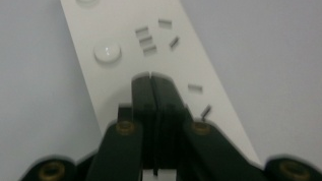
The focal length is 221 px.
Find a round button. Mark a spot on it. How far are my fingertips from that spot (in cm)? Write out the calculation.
Where the fingertips would meet: at (144, 94), depth ≈ 10.8 cm
Round button: at (107, 52), depth ≈ 12.1 cm
Ahead = object depth - fingertip depth = 12.1 - 10.8 = 1.3 cm
Right of the fingertips ≈ -2.0 cm
Down from the fingertips ≈ -2.4 cm
Straight-line distance = sqrt(ahead^2 + right^2 + down^2) = sqrt(1.3^2 + (-2.0)^2 + (-2.4)^2) = 3.4 cm
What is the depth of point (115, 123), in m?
0.076
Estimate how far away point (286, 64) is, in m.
0.153
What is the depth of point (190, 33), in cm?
12.6
